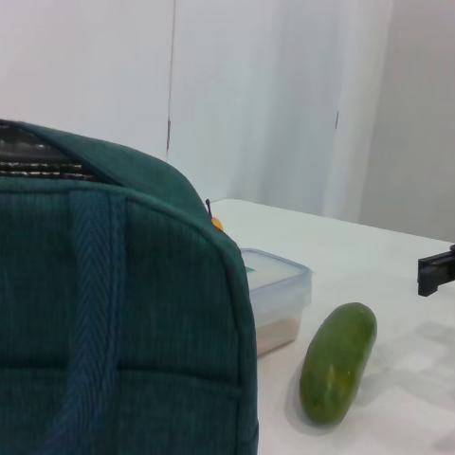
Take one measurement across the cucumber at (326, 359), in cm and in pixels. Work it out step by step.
True size ≈ 4.4 cm
Opposite edges: (306, 352), (363, 372)
Apparent size = √((363 - 306)² + (372 - 352)²) = 60 px
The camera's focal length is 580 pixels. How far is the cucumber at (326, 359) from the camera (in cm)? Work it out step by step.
Distance from the camera = focal length · true size / apparent size = 580 · 4.4 / 60 = 42.5 cm
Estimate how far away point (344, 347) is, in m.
0.433
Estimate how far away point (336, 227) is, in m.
0.916
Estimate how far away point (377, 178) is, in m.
1.648
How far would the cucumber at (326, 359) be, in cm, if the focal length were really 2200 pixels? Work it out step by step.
Distance from the camera = focal length · true size / apparent size = 2200 · 4.4 / 60 = 161.3 cm
